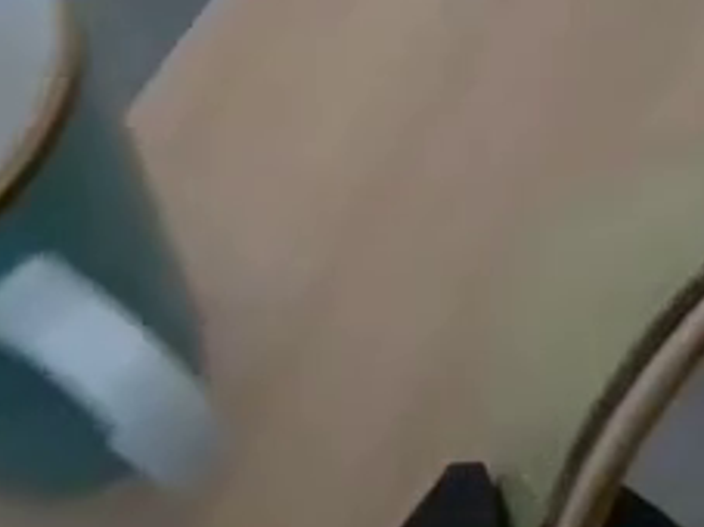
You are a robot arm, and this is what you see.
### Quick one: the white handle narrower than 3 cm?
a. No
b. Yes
b

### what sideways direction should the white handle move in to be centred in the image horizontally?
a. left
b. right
b

